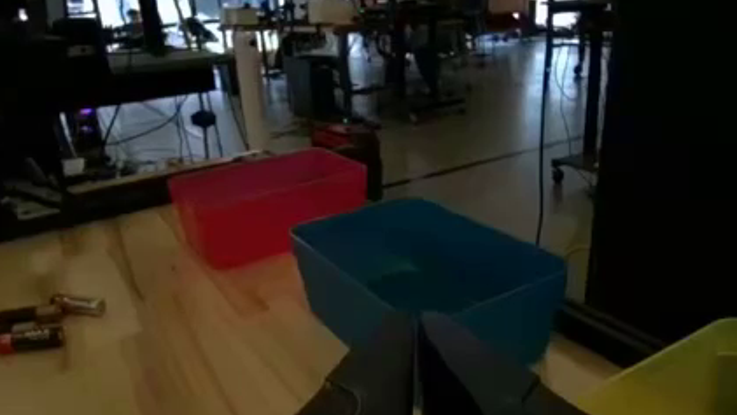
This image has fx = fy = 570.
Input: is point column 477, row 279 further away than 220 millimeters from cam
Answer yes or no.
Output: Yes
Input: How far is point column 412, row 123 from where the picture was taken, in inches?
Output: It's roughly 180.0 inches from the lens.
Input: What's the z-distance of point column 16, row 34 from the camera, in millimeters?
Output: Depth: 519 millimeters.
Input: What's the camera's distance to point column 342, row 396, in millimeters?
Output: It's 69 millimeters away.
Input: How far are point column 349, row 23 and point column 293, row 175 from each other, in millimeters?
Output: Approximately 3956 millimeters.
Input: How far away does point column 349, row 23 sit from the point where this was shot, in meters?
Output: It's 4.387 meters away.
